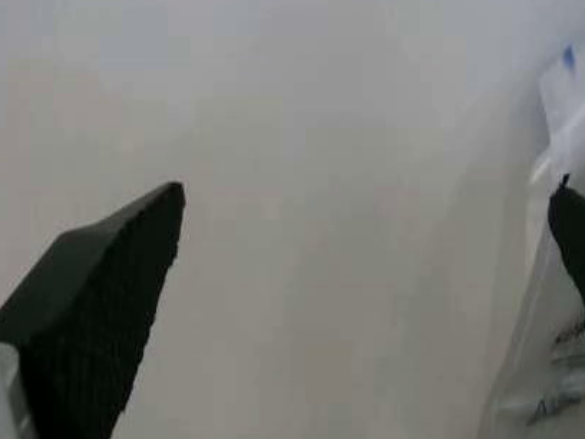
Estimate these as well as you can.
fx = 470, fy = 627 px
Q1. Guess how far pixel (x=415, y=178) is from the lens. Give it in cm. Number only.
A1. 47.5

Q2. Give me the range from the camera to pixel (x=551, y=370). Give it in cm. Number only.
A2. 45.2

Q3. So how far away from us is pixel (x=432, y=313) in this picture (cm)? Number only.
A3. 50.6

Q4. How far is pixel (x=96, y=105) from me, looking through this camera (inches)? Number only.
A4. 20.1

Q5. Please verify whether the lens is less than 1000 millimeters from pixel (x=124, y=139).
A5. yes

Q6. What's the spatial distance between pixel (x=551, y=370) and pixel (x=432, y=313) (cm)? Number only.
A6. 12.4

